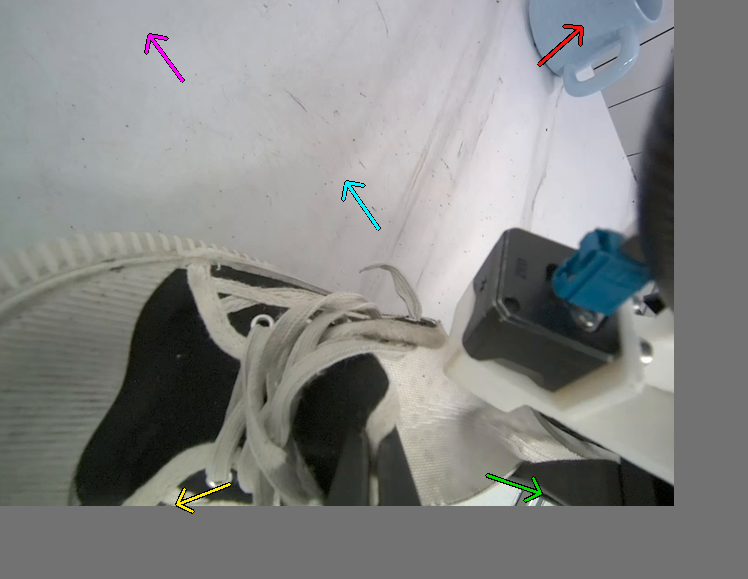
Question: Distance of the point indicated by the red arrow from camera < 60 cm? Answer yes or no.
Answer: yes

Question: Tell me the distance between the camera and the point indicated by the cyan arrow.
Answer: 21.9 cm

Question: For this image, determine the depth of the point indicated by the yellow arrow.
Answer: 11.9 cm

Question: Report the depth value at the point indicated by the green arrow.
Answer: 14.2 cm

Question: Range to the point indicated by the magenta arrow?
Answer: 17.6 cm

